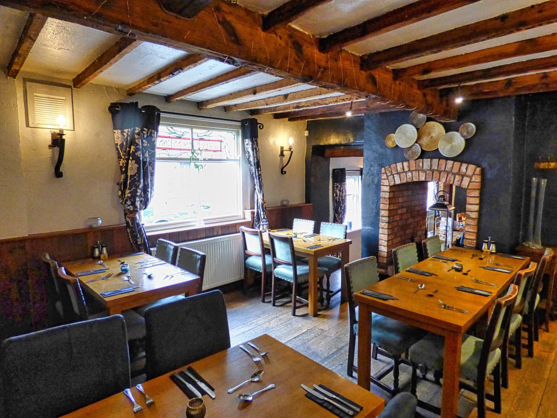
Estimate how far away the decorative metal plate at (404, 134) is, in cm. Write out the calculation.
Edge pixels: (405, 123), (405, 148)
Actual span ≈ 30.0 cm
Apparent span = 148 − 123 = 25 px
Focal length ≈ 320 px
Depth = focal length × actual span / apparent span = 320 × 30.0 / 25 = 384.0 cm
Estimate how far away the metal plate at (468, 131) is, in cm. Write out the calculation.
Edge pixels: (458, 130), (476, 130)
Actual span ≈ 19.2 cm
Apparent span = 476 − 458 = 18 px
Depth = focal length × actual span / apparent span = 320 × 19.2 / 18 = 341.3 cm
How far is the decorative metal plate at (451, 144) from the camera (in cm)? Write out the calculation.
Edge pixels: (437, 144), (465, 144)
Actual span ≈ 31.6 cm
Apparent span = 465 − 437 = 28 px
Depth = focal length × actual span / apparent span = 320 × 31.6 / 28 = 361.1 cm
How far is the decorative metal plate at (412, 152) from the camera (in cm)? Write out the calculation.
Edge pixels: (404, 156), (420, 147)
Actual span ≈ 22.1 cm
Apparent span = √((420 − 404)² + (156 − 147)²) = 18 px
Depth = focal length × actual span / apparent span = 320 × 22.1 / 18 = 392.9 cm
